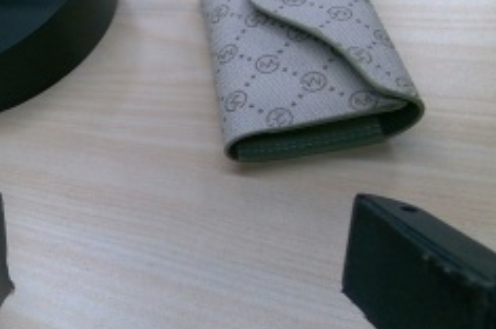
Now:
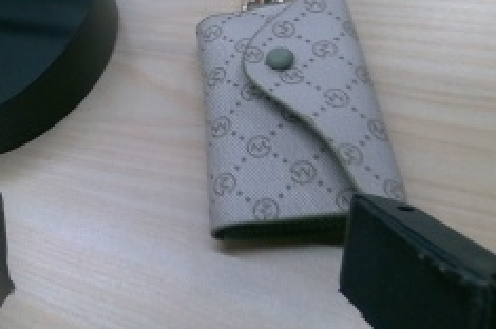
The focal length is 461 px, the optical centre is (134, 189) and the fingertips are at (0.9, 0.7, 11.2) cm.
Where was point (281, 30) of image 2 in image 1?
out of view
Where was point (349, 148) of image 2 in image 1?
[358, 51]
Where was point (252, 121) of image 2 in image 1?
[258, 43]
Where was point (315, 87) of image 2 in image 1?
[318, 6]
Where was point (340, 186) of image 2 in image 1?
[353, 90]
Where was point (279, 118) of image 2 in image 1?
[285, 39]
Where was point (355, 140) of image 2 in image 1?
[363, 45]
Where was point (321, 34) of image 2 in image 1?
out of view
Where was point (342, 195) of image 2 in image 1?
[355, 96]
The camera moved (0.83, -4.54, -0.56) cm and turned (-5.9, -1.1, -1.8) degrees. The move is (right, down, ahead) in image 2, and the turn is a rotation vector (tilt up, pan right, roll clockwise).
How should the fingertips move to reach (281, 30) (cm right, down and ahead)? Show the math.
Same point in image 1: out of view, so can't triangulate
Depth by eye ≈ 18.1 cm
Right of the camera = (x - centre x) * depth / focal length = (281 - 134) * 18.1 / 461 = 5.8 cm
Down from the camera = (y - centre y) * depth / focal length = (30 - 189) * 18.1 / 461 = -6.2 cm
From the fingertips = (right, down, depth) - fingertips = (5.8, -6.2, 18.1) - (0.9, 0.7, 11.2) = (4.9, -6.9, 6.9) cm
Between the fingers? no
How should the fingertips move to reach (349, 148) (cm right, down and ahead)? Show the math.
Same point in image 1: (358, 51)
Lens distortion: small
With the camera's turn undone = (358, 51) rotated by (5.9, 1.1, 1.8) degrees = (383, 3)
Disparity in y = 3 - 148 = -145 px
Pixels from centre = 3 - 189 = -186 px
Depth = (focal length * move down - pixels from centre * move ahead) / disparity = (461 * (-4.54) - (-186) * (-0.56)) / (-145) = (-2092.94 - 104.16) / (-145) = -2197.1 / (-145) = 15.2 cm
Right of the camera = (x - centre x) * depth / focal length = (349 - 134) * 15.2 / 461 = 7.1 cm
Down from the camera = (y - centre y) * depth / focal length = (148 - 189) * 15.2 / 461 = -1.4 cm
From the fingertips = (right, down, depth) - fingertips = (7.1, -1.4, 15.2) - (0.9, 0.7, 11.2) = (6.2, -2.1, 4.0) cm
Between the fingers? no
